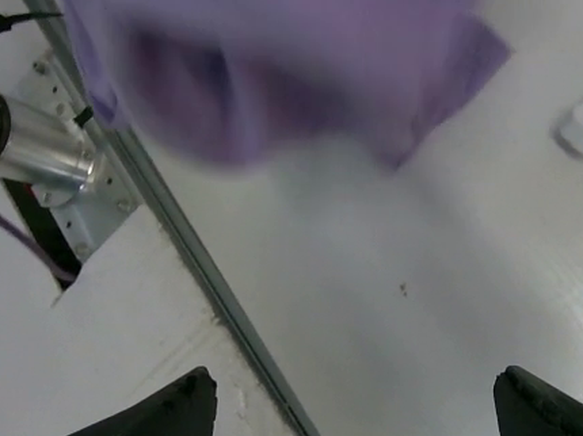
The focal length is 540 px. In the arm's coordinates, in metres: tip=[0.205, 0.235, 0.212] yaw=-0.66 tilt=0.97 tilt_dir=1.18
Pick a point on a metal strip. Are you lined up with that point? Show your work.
Metal strip: pixel (126, 145)
Spot straight below the gripper: (477, 352)
Gap right in the picture: about -0.304 m
Gap up in the picture: about 0.185 m
Picture right, in the arm's axes = (cos(yaw), sin(yaw)) = (cos(-0.66), sin(-0.66)) = (0.790, -0.613)
Picture up, in the arm's axes = (-sin(yaw), cos(yaw)) = (0.613, 0.790)
Move = gap right * picture right + gap up * picture up = -0.304 * (0.790, -0.613) + 0.185 * (0.613, 0.790) = (-0.127, 0.333) m
Target = tip + move = (0.205, 0.235) + (-0.127, 0.333) = (0.078, 0.568) m
Length of the move = sqrt((-0.127)^2 + 0.333^2) = 0.356 m
Lined up (within 0.02 m)? 0.356 >= 0.02, so no
